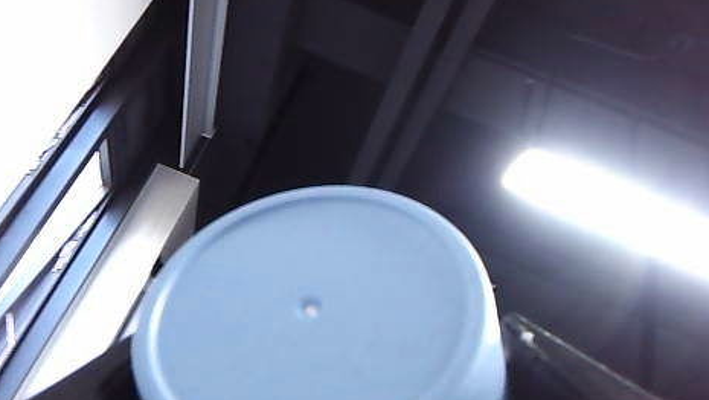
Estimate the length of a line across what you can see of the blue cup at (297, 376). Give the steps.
Physical size ≈ 5.4 cm
Edge pixels: (134, 376), (505, 376)
Size in the image = 505 - 134 = 371 px
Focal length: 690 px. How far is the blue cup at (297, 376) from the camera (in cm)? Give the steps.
Distance from the camera = focal length × physical size / size in the image = 690 × 5.4 / 371 = 10.0 cm
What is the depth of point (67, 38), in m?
1.505
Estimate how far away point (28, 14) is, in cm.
132.1
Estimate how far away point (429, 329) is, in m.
0.098
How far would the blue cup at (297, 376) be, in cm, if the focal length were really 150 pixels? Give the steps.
Distance from the camera = focal length × physical size / size in the image = 150 × 5.4 / 371 = 2.2 cm
